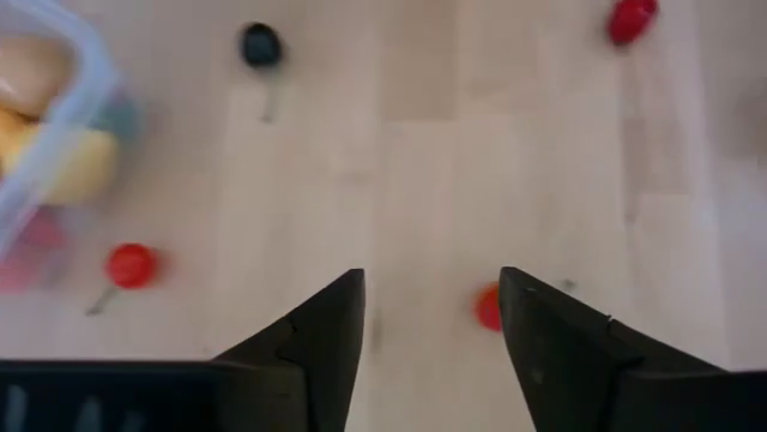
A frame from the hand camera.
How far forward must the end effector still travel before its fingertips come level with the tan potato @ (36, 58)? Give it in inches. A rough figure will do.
Roughly 5 inches.
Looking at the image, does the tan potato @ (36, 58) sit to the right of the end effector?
No.
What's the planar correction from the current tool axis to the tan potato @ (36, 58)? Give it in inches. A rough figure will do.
8 inches left, 3 inches up.
